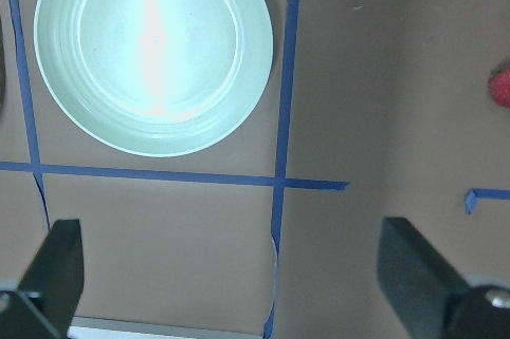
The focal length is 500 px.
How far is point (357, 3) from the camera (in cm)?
39.3
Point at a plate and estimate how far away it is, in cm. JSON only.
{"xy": [153, 27], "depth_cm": 41.4}
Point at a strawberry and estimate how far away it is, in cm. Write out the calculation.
Location: (506, 85)
Opposite edges: (506, 69), (506, 107)
Apparent size = 107 − 69 = 38 px
Physical size ≈ 3.0 cm
Depth = focal length × physical size ÷ apparent size = 500 × 3.0 ÷ 38 = 39.5 cm
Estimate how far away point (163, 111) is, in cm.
43.7
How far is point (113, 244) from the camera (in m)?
0.512
